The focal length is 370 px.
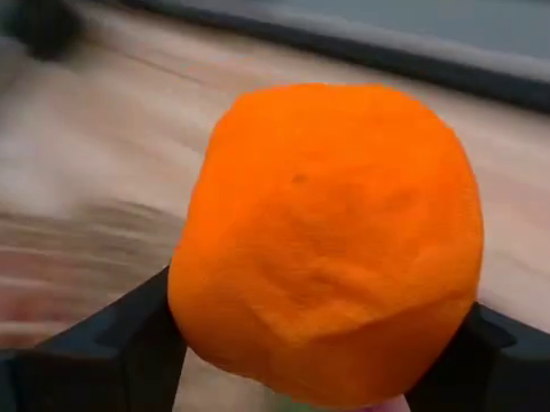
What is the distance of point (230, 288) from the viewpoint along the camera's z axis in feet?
0.220

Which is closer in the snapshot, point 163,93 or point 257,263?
point 257,263

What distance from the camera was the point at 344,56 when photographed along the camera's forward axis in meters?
0.341

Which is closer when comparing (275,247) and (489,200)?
(275,247)

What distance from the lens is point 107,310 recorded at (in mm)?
70

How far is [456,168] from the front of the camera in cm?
7.2

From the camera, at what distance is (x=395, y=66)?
31.6 cm

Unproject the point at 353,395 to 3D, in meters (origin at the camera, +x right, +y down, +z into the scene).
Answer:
(0.015, 0.038, 0.074)

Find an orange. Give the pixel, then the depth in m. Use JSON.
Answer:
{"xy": [329, 242], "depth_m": 0.066}

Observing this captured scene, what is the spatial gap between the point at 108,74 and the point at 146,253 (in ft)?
0.916

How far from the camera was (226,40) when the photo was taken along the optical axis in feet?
1.340

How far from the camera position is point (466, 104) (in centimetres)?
28.4

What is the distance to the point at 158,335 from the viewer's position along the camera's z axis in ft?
0.233

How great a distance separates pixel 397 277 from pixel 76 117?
1.585 ft

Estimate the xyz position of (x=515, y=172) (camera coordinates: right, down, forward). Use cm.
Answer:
(15.7, -2.2, 25.2)

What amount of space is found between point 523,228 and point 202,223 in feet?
0.766

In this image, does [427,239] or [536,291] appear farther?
[536,291]

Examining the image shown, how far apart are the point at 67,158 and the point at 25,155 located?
78 mm
